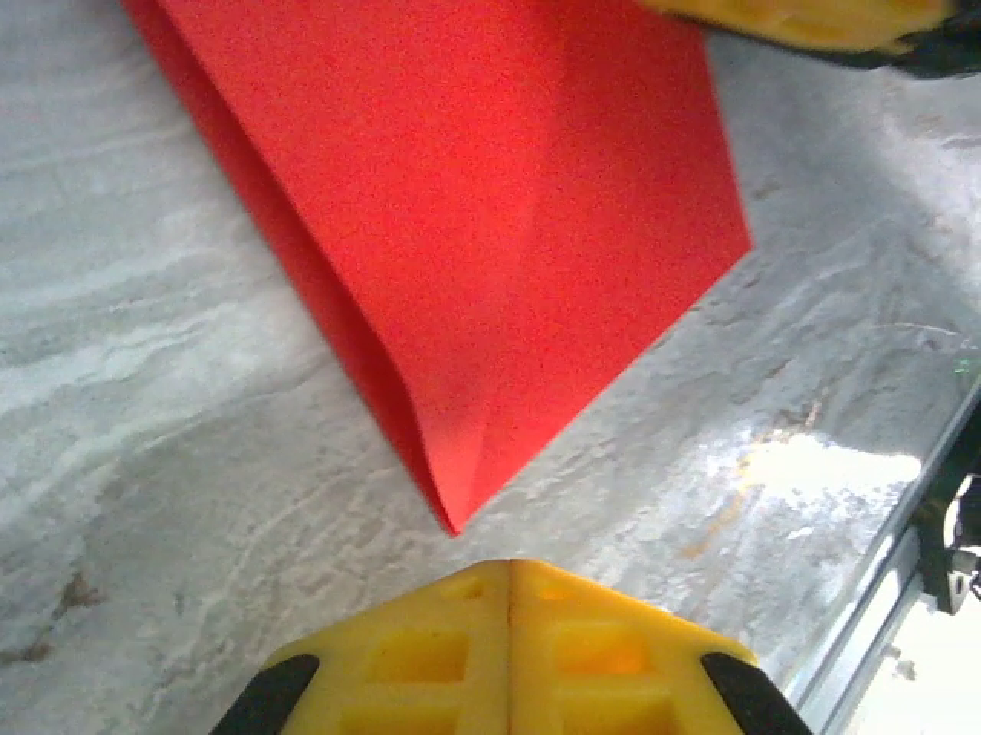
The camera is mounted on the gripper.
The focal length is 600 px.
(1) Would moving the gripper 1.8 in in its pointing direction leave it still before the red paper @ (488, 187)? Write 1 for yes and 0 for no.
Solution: 0
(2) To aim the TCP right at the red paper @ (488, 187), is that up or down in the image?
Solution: up
